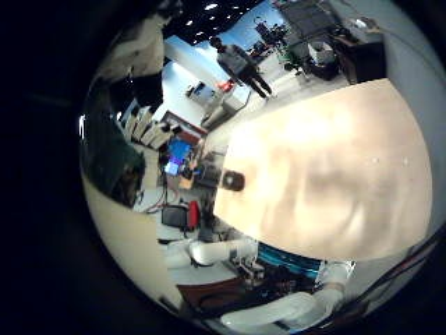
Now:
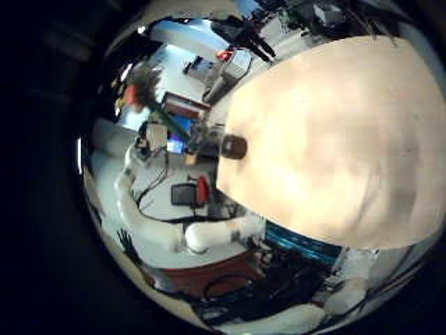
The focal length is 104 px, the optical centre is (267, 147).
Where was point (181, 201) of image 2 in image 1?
[171, 223]
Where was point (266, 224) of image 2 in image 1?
[259, 245]
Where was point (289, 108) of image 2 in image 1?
[279, 154]
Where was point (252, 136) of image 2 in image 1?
[250, 171]
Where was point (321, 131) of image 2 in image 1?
[301, 174]
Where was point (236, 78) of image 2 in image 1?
[234, 110]
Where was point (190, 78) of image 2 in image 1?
[191, 102]
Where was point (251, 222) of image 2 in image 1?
[246, 244]
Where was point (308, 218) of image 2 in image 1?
[292, 238]
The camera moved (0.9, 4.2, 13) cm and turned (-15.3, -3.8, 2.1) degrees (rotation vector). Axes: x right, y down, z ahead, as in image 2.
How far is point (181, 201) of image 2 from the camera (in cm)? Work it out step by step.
Match in image 1: (171, 223)
Lens distortion: too large to triangulate
Depth by eye ≈ 139.8 cm
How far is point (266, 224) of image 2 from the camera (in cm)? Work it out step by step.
Match in image 1: (259, 245)
Lens distortion: too large to triangulate
Depth by eye ≈ 40.2 cm
